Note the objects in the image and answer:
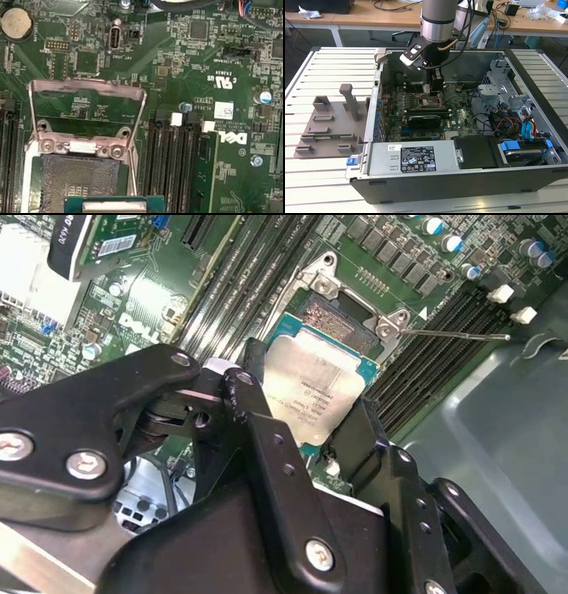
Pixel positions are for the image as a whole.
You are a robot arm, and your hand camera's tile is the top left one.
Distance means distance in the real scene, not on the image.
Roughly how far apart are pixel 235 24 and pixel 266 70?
3.8cm

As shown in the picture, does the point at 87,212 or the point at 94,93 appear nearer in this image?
the point at 87,212

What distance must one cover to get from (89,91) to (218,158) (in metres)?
0.101

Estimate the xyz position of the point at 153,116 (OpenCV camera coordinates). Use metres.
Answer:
(0.008, 0.007, 0.232)

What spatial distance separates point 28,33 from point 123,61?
0.218 feet

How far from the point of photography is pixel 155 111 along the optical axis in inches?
8.72

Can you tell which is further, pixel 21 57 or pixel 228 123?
pixel 228 123

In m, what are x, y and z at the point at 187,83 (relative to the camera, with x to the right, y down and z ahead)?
(0.031, -0.016, 0.238)

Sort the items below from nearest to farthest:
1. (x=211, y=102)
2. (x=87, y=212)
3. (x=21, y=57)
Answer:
(x=87, y=212) < (x=21, y=57) < (x=211, y=102)

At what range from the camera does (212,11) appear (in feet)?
0.791

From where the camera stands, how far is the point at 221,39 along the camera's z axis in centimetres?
24.2

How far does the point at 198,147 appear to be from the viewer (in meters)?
0.230

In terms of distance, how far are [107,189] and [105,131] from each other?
39 millimetres

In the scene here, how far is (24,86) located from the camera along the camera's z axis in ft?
0.722

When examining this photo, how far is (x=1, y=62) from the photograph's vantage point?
21.7 cm

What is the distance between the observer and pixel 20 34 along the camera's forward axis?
0.213 metres

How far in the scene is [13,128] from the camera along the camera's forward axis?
8.51 inches
